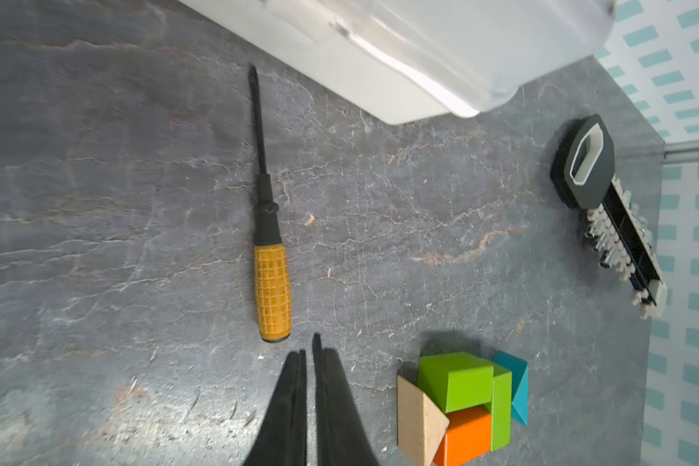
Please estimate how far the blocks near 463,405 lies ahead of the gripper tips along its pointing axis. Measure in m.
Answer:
0.086
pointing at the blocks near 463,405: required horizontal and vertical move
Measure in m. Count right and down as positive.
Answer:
0.128, 0.161
